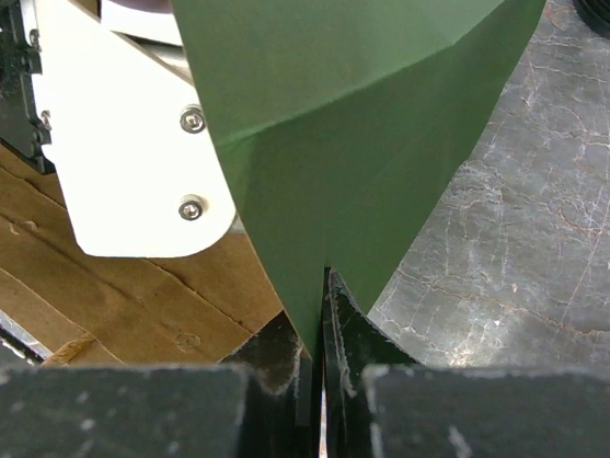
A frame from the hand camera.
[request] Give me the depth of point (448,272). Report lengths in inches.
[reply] 11.9 in
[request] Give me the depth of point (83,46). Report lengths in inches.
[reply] 4.4 in
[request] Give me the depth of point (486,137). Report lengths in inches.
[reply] 12.1 in
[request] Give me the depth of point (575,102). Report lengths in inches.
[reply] 11.7 in
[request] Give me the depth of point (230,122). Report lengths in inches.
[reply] 3.4 in
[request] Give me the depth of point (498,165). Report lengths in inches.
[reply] 11.9 in
